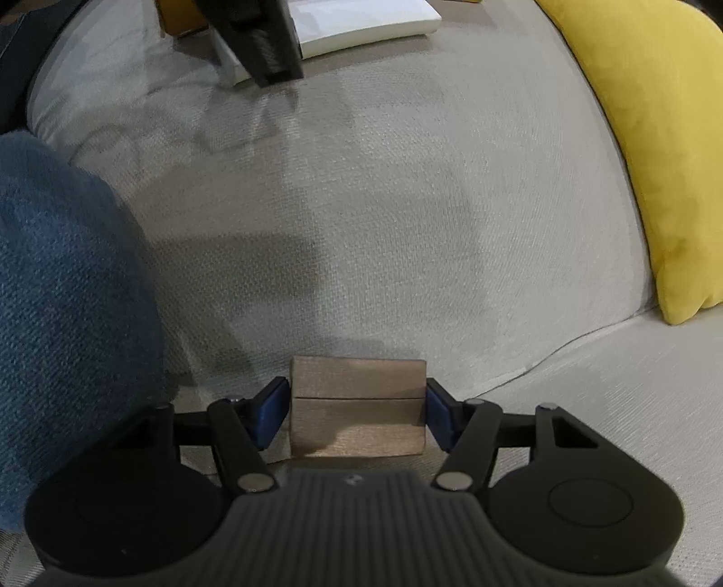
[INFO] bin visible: 0
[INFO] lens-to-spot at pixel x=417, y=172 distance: 7.6 in
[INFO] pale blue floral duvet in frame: 0
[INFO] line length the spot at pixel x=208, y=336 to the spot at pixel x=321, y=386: 3.3 in
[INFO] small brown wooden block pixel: x=359, y=406
